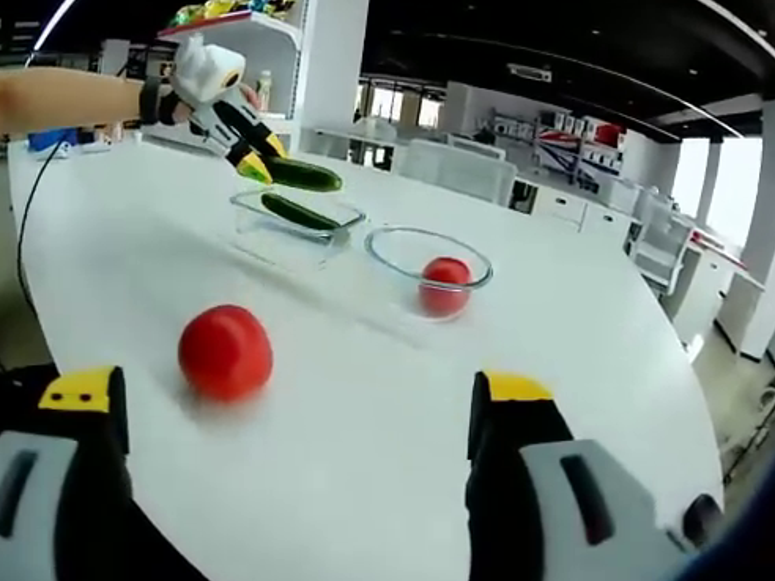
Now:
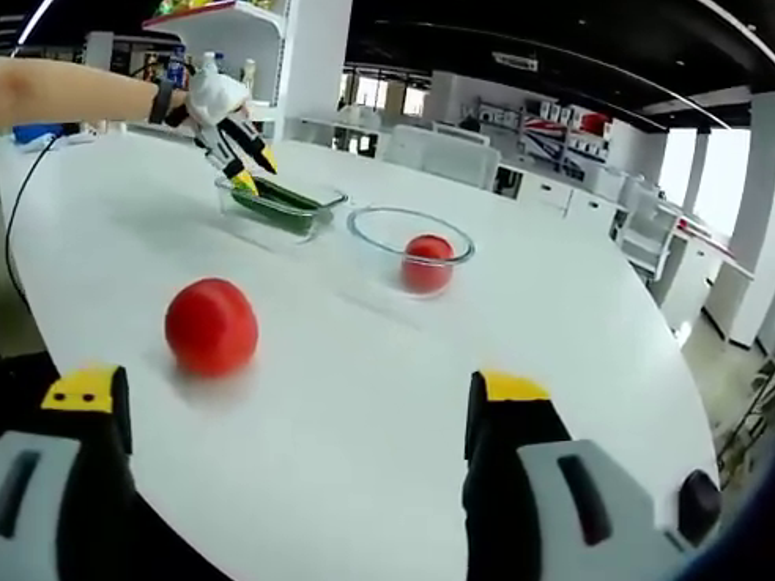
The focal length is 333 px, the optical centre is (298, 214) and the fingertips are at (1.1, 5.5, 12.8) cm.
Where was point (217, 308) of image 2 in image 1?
[231, 335]
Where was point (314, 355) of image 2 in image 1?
[328, 381]
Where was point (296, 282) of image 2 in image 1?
[313, 307]
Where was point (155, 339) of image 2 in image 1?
[167, 362]
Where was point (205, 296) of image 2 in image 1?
[219, 323]
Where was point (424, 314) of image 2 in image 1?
[441, 338]
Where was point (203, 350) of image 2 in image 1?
[216, 376]
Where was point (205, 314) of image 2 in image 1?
[219, 341]
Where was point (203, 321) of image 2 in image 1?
[217, 348]
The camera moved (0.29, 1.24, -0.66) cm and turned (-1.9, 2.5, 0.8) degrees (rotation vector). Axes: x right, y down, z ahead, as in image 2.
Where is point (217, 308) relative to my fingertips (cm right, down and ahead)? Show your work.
Match in image 1: (231, 335)
Lens distortion: too large to triangulate
Estimated depth ~ 23.0 cm
Right of the camera ~ -5.9 cm
Down from the camera ~ 6.8 cm
Offset = (right, down, depth) - fingertips = (-5.9, 6.8, 23.0) - (1.1, 5.5, 12.8) = (-7.0, 1.3, 10.2) cm
Between the fingers? no
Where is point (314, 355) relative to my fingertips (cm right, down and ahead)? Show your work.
Match in image 1: (328, 381)
Lens distortion: too large to triangulate
Estimated depth ~ 27.9 cm
Right of the camera ~ 1.4 cm
Down from the camera ~ 12.6 cm
Offset = (right, down, depth) - fingertips = (1.4, 12.6, 27.9) - (1.1, 5.5, 12.8) = (0.3, 7.1, 15.1) cm
Between the fingers? no
